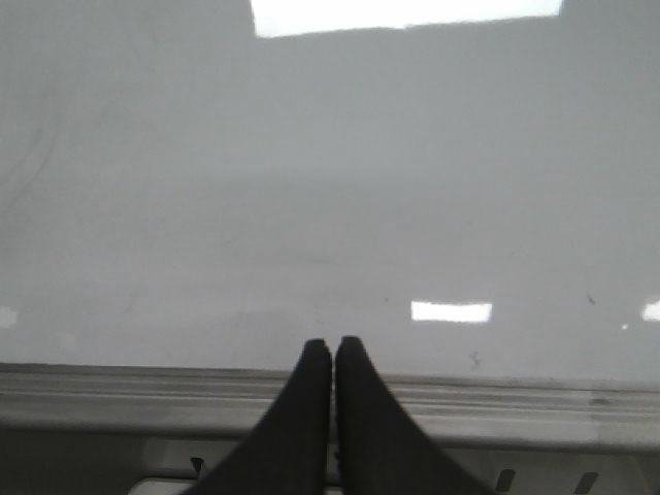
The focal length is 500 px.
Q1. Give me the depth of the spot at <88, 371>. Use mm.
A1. 161mm.

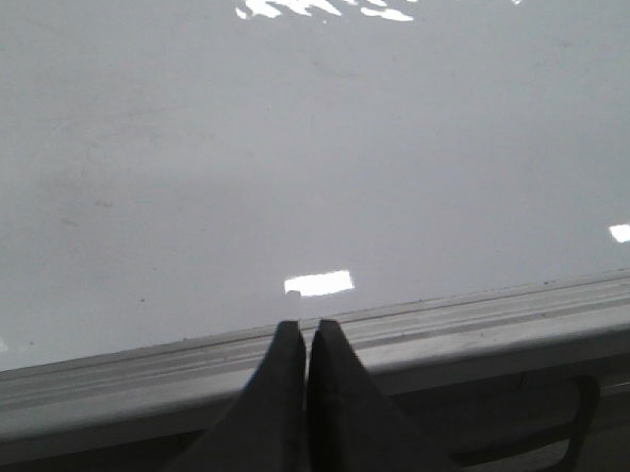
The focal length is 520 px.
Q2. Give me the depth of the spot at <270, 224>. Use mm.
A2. 187mm.

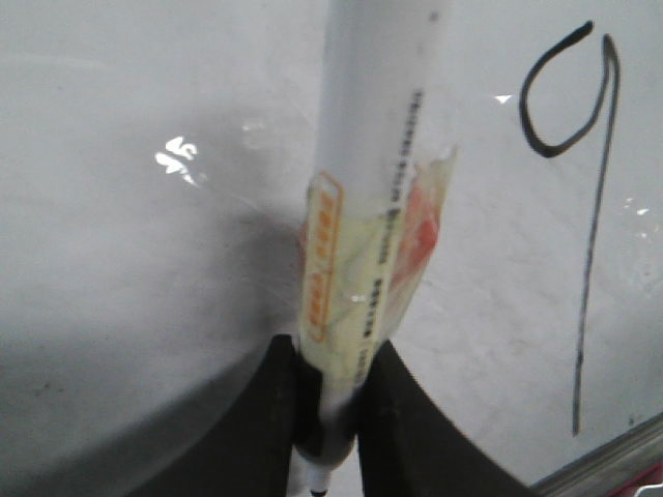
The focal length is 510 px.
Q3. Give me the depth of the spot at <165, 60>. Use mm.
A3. 110mm.

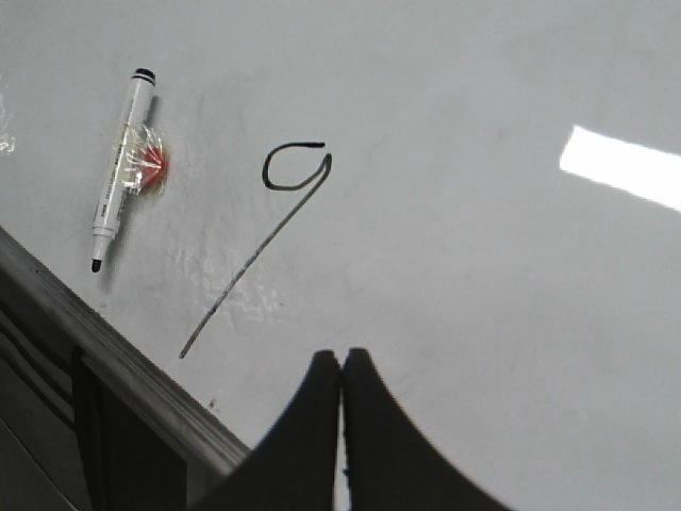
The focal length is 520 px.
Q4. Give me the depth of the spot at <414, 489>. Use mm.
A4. 68mm.

